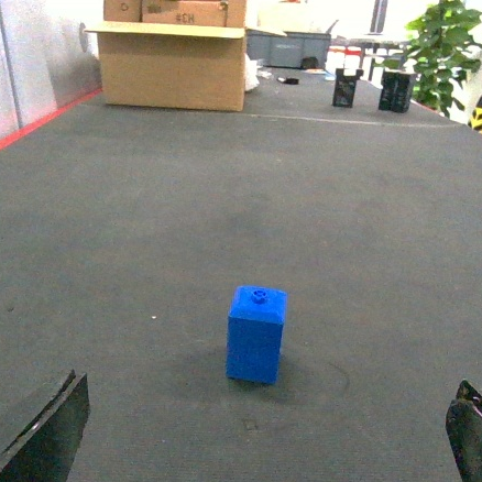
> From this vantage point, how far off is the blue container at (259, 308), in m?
0.361 metres
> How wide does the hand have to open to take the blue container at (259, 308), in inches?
1.7 inches
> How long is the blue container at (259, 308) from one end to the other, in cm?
8.2 centimetres
